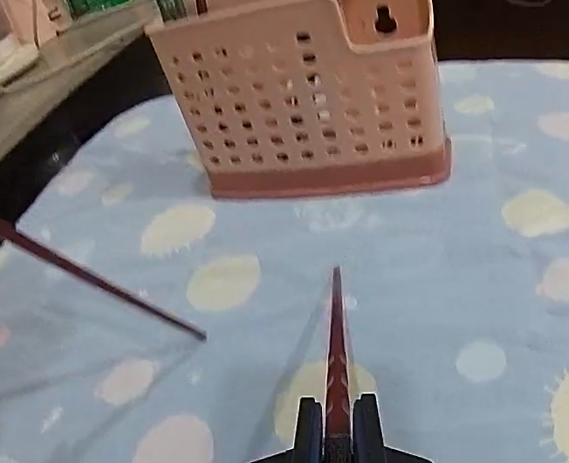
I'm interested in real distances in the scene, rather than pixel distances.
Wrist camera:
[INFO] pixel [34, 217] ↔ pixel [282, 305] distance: 31.1 cm.
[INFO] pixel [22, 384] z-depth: 32.7 cm.
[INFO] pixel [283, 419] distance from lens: 25.5 cm.
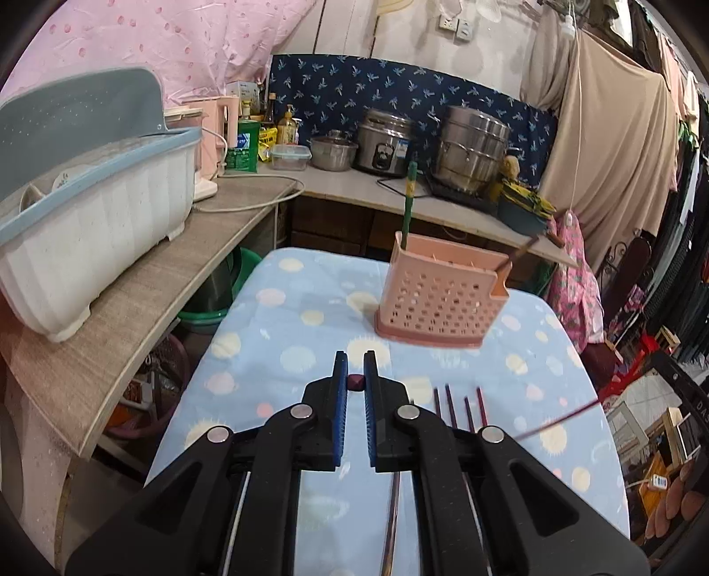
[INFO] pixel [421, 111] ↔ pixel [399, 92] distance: 13.7 cm.
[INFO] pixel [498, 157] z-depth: 83.3 cm.
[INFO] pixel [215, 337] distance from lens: 34.8 cm.
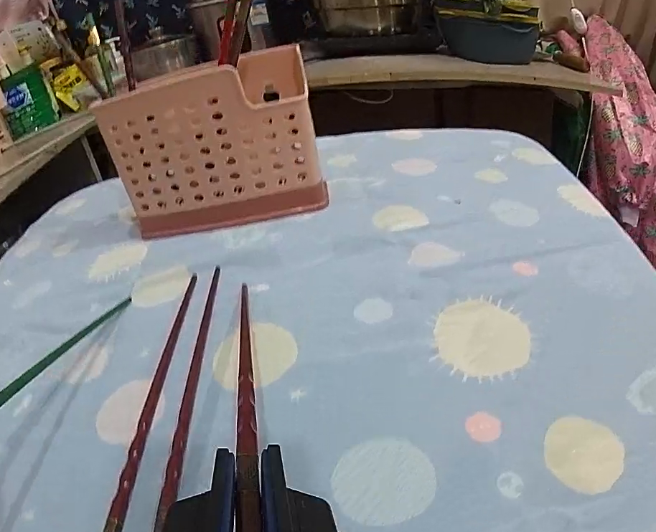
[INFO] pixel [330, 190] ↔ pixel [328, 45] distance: 66.4 cm.
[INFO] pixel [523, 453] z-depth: 18.8 cm.
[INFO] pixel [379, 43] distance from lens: 91.3 cm.
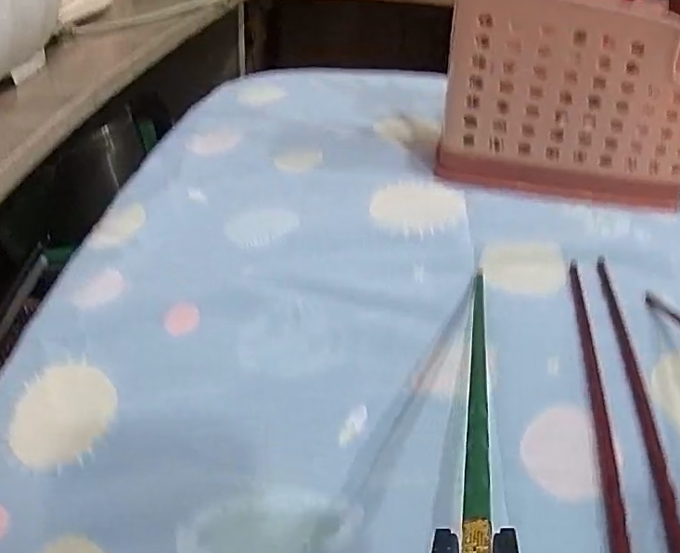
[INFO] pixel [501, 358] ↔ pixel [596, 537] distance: 9.9 cm.
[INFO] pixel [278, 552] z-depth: 19.7 cm.
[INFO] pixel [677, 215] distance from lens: 36.2 cm.
